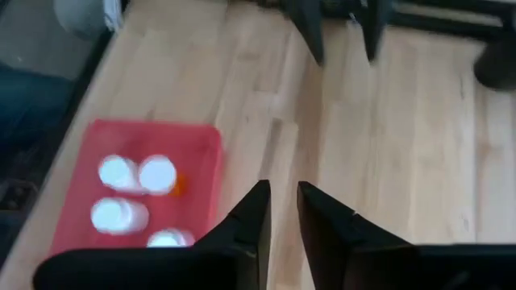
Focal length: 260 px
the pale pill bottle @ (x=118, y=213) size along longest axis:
7 cm
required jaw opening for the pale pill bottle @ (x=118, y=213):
4 cm
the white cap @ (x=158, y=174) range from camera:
33 cm
